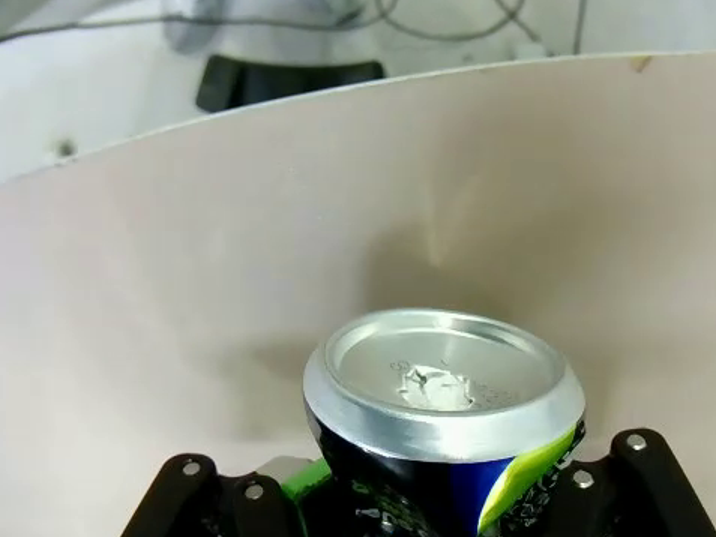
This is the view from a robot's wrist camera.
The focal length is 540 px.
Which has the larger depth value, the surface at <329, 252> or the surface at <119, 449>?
The surface at <119, 449>
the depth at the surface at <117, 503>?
165 millimetres
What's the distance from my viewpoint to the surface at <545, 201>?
115 millimetres
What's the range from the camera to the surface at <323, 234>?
124 millimetres
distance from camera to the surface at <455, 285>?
124 millimetres
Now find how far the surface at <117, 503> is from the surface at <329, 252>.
121 millimetres
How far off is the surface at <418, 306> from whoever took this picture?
127 millimetres
